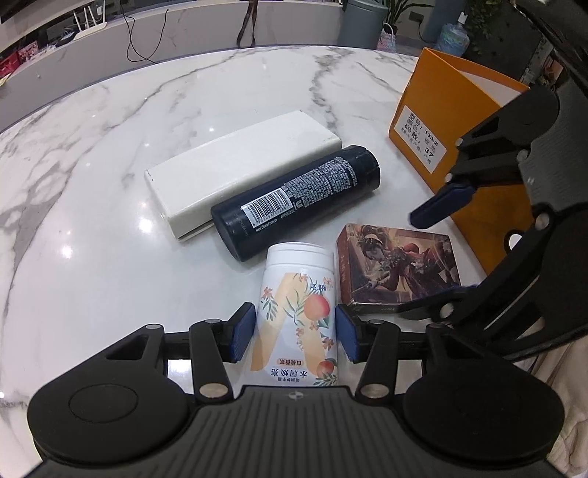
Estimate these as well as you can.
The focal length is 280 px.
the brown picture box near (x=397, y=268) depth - 172 mm.
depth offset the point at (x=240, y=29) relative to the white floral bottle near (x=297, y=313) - 1054 mm.
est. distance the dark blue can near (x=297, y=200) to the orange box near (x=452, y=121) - 159 mm.
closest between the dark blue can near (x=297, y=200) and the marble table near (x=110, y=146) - The dark blue can.
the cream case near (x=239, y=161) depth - 193 mm.
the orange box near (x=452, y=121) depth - 196 mm.
